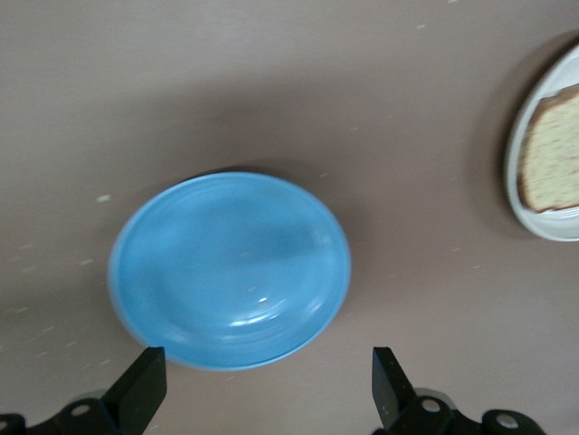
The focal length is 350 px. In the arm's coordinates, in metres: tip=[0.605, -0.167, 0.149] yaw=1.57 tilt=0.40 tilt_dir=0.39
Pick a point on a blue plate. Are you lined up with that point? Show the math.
Blue plate: at (231, 267)
Spot straight below the gripper: (250, 216)
Error right in the picture ≈ -0.021 m
Error up in the picture ≈ -0.049 m
Picture right, in the arm's axes = (cos(yaw), sin(yaw)) = (cos(1.57), sin(1.57)) = (0.001, 1.000)
Picture up, in the arm's axes = (-sin(yaw), cos(yaw)) = (-1.000, 0.001)
Move = error right × picture right + error up × picture up = -0.021 × (0.001, 1.000) + (-0.049) × (-1.000, 0.001) = (0.049, -0.021) m
Target = tip + move = (0.605, -0.167) + (0.049, -0.021) = (0.654, -0.188) m
Distance to move = √(0.049² + (-0.021)²) = 0.053 m
Lined up (within 0.02 m)? 0.053 ≥ 0.02, so no
